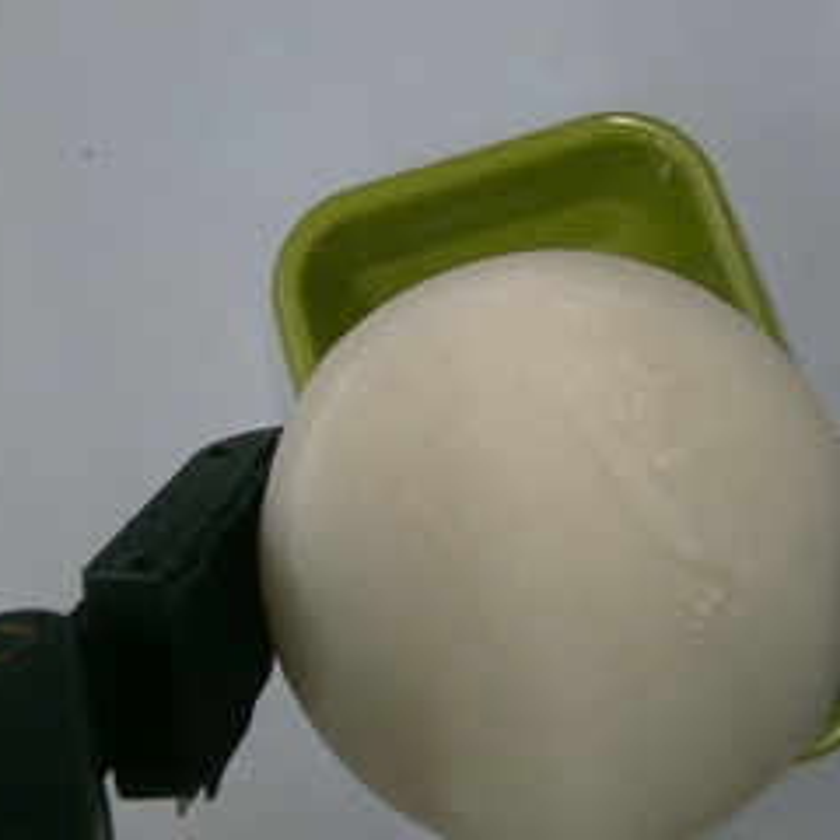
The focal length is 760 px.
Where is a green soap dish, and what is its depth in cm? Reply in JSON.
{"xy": [512, 197], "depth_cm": 15.8}
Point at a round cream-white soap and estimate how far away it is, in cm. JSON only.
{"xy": [565, 540], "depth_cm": 7.2}
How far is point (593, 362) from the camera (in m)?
0.074
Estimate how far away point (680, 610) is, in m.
0.071
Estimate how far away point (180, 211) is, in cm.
19.2
